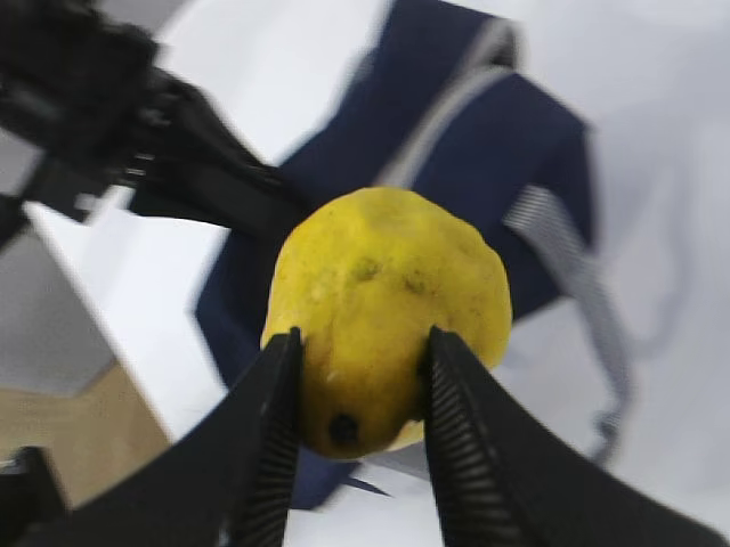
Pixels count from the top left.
Seen from the camera, the point at (266, 437) lies at a depth of 8.0 cm.
The scene depth at the point at (240, 521) is 6.1 cm.
Depth-wise, the point at (576, 398) exceeds the point at (380, 397) by 26.8 cm.
The additional distance from the camera to the point at (286, 123), beyond the point at (390, 263), is 42.7 cm.
The image puts the point at (213, 504) at a depth of 6.2 cm.
